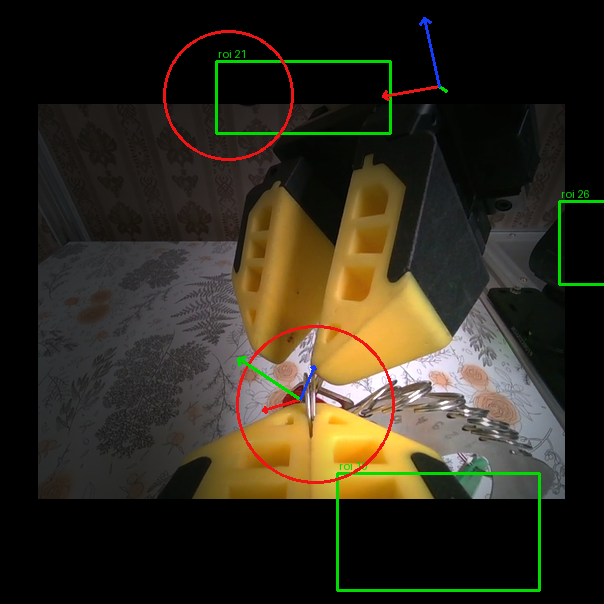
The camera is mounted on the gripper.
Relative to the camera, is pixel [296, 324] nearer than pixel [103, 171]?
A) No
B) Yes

B)

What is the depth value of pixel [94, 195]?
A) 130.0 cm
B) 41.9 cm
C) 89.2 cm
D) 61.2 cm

D)

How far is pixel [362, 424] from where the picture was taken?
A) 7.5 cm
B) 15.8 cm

A)

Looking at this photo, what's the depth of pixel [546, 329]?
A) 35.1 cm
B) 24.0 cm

A)

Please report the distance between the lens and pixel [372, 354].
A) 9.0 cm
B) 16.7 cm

A)

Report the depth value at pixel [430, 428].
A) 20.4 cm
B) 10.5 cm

B)

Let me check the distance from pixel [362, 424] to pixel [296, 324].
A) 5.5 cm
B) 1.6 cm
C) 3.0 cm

A)

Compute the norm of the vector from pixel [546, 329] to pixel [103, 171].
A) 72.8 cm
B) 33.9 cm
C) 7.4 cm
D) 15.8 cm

A)

